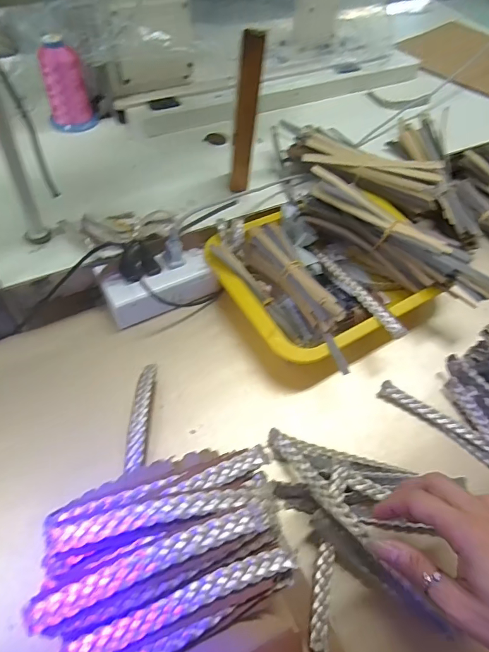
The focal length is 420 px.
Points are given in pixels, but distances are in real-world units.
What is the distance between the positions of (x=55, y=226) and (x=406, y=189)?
1.424 ft

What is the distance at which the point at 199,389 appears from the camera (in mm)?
433

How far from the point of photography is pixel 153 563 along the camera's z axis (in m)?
0.210

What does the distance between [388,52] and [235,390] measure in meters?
0.698

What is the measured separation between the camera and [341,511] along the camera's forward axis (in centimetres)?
34.3

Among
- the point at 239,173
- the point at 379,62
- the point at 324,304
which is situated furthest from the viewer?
the point at 379,62

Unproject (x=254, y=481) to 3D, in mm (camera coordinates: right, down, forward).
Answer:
(7, 102, 276)

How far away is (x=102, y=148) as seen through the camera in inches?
23.20

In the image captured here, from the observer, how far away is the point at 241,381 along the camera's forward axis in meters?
0.439

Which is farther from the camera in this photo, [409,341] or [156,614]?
[409,341]

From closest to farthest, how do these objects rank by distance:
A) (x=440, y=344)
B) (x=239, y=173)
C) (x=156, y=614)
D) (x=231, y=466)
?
(x=156, y=614), (x=231, y=466), (x=440, y=344), (x=239, y=173)

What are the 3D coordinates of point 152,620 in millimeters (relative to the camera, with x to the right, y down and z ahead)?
(-46, 148, 213)

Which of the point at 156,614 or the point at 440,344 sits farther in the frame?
the point at 440,344

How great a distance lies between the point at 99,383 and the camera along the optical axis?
43.3 cm

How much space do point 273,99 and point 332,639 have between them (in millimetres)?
701

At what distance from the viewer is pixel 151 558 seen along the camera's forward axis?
0.212 meters

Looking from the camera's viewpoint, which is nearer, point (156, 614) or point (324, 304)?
point (156, 614)

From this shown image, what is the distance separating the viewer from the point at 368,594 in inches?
12.93

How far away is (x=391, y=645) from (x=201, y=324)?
1.080 ft

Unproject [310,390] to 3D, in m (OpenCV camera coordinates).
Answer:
(0.069, 0.067, 0.439)

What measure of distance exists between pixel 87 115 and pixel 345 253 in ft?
1.407

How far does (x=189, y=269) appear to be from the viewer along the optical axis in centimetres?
47.1
